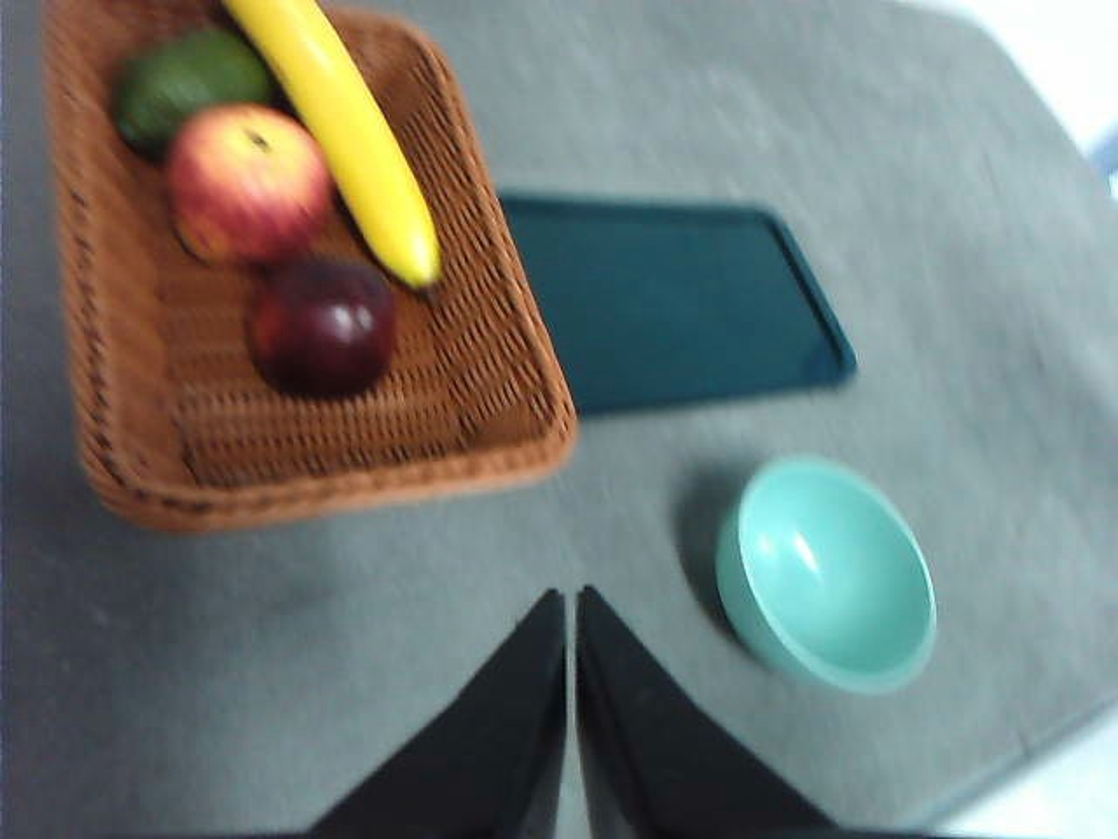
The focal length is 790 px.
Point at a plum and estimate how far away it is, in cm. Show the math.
Location: (324, 325)
Edges: (250, 327), (393, 327)
Apparent span = 393 - 250 = 143 px
True span ≈ 6.1 cm
Distance = focal length * true span / apparent span = 790 * 6.1 / 143 = 33.7 cm
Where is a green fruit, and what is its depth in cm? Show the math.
Location: (189, 79)
Edges: (116, 121), (255, 52)
Apparent span = sqrt((255 - 116)^2 + (121 - 52)^2) = 155 px
True span ≈ 7.5 cm
Distance = focal length * true span / apparent span = 790 * 7.5 / 155 = 38.2 cm
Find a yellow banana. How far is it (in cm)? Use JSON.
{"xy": [346, 133], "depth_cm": 40.1}
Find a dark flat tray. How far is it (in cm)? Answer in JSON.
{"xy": [673, 298], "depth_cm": 52.8}
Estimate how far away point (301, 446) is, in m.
0.37
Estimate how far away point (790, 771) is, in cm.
39.9
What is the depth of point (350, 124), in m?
0.40
